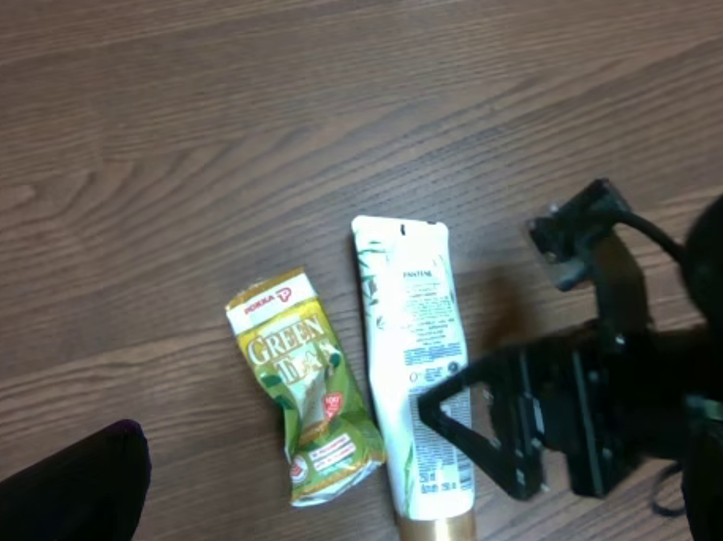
**Question:** Right or left: which way to slide the gripper toward the green packet near (288, 344)?
**Answer:** Left.

**Question:** Ignoring left-right and up-down, how far ahead of the fingers along the gripper's pointing direction is the green packet near (288, 344)?
**Answer:** Roughly 0.180 meters.

**Question:** Tell the distance of the fingers tips to the white tube.
**Answer:** It's 0.229 meters.

